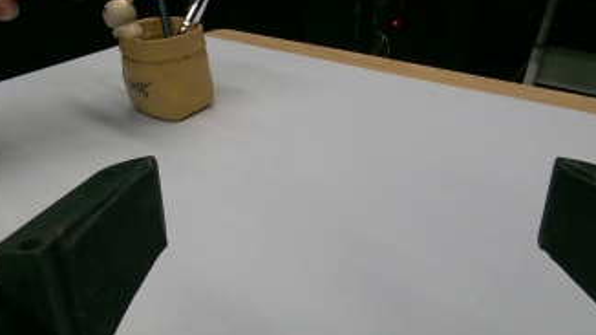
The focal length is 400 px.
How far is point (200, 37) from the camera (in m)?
0.35
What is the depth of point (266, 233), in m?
0.24
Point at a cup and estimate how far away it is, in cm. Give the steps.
Pixel: (167, 72)
Edge pixels: (123, 76), (208, 61)
Apparent span = sqrt((208 - 123)**2 + (76 - 61)**2) = 86 px
True span ~ 7.8 cm
Depth = focal length * true span / apparent span = 400 * 7.8 / 86 = 36.3 cm
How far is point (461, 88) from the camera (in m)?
0.42
